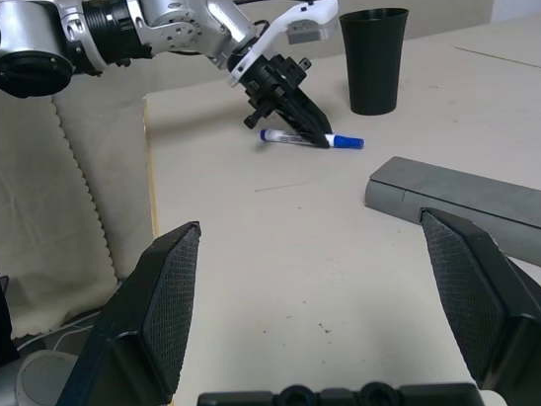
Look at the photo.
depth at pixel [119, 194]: 1231 millimeters
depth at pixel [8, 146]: 1052 millimeters
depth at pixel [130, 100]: 1116 millimeters
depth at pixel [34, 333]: 1257 millimeters
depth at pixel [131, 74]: 1086 millimeters
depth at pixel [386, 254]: 274 millimeters
